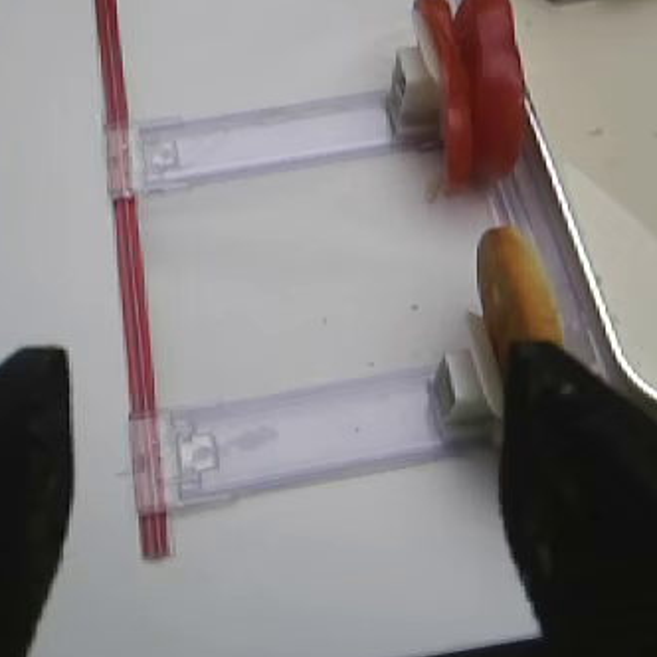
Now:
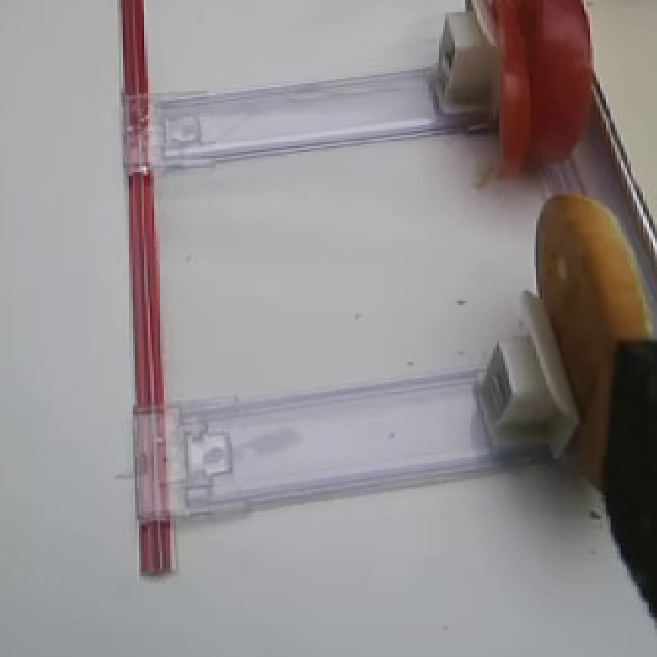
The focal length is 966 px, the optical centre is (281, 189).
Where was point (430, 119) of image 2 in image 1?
[385, 139]
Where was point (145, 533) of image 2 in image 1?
[145, 523]
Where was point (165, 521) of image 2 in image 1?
[162, 512]
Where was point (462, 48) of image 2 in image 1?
[411, 81]
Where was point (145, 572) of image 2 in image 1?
[146, 557]
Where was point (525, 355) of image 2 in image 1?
[466, 366]
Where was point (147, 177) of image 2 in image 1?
[131, 200]
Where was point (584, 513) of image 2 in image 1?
hidden
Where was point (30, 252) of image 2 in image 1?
[29, 273]
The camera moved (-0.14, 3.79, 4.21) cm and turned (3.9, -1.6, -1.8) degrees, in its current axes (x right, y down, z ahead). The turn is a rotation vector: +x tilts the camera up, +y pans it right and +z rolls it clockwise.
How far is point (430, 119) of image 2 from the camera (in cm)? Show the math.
Same point in image 1: (385, 139)
Lens distortion: small
With the camera's turn undone = (385, 139) rotated by (-3.9, 1.6, 1.8) degrees = (413, 208)
Disparity in y = 208 - 119 = 89 px
Pixels from centre = 208 - 189 = 19 px
Depth = (focal length · move down - pixels from centre · move ahead) / disparity = (966 · 3.79 - 19 · 4.21) / 89 = (3661.14 - 79.99) / 89 = 3581.15 / 89 = 40.2 cm
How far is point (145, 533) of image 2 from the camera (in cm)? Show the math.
Same point in image 1: (145, 523)
Lens distortion: small
With the camera's turn undone = (145, 523) rotated by (-3.9, 1.6, 1.8) degrees = (158, 593)
Disparity in y = 593 - 533 = 60 px
Pixels from centre = 593 - 189 = 404 px
Depth = (focal length · move down - pixels from centre · move ahead) / disparity = (966 · 3.79 - 404 · 4.21) / 60 = (3661.14 - 1700.84) / 60 = 1960.3 / 60 = 32.7 cm
